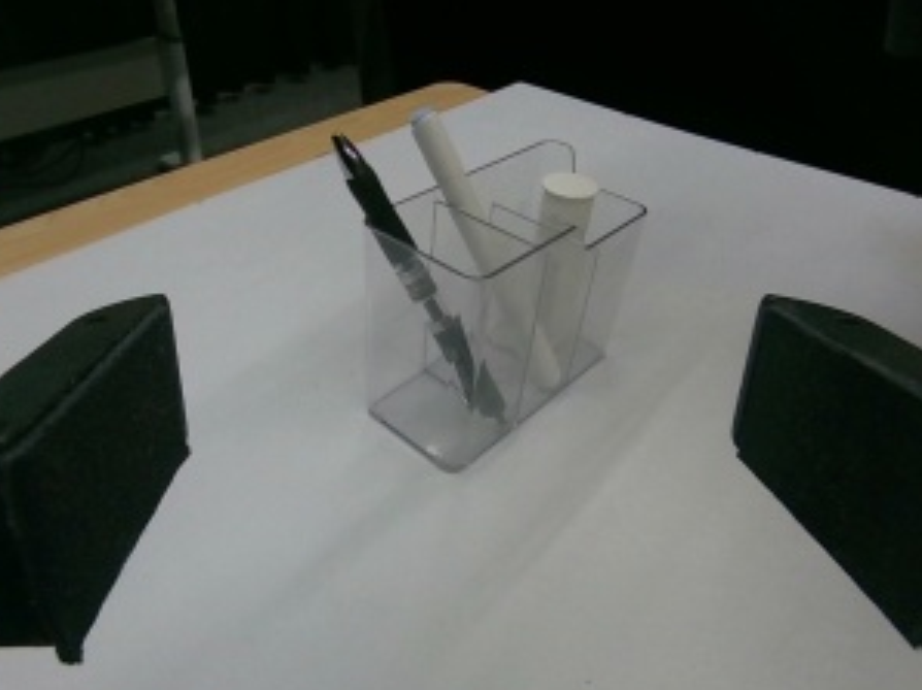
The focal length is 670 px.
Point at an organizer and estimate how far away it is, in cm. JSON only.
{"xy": [527, 267], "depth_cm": 25.0}
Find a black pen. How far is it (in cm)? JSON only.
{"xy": [481, 394], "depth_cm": 27.3}
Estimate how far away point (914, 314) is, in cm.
39.8
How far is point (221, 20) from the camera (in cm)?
231.3
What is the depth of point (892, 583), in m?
0.08
